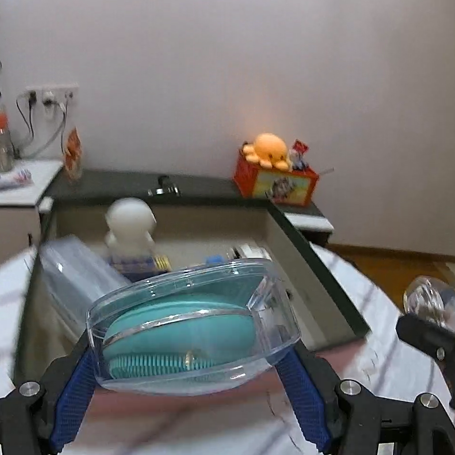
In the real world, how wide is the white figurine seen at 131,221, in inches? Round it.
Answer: 2in
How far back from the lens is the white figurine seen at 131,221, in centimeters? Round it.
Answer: 28cm
